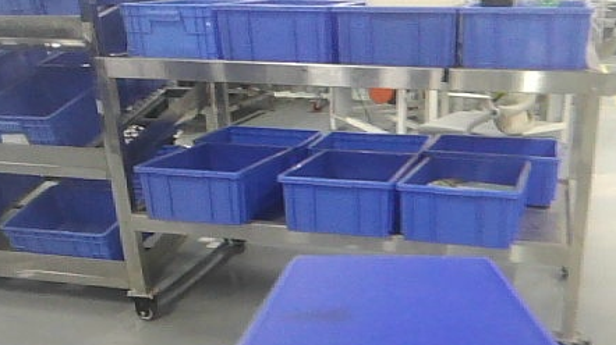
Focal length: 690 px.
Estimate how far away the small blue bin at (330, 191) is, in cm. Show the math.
Actual span ≈ 32.0 cm
Endpoints: (284, 189), (395, 195)
Span in pixels = √((395 - 284)² + (195 - 189)²) = 111 px
Depth = focal length · actual span / span in pixels = 690 · 32.0 / 111 = 198.9 cm
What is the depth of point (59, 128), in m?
2.46
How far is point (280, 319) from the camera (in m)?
0.10
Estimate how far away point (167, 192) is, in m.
2.09
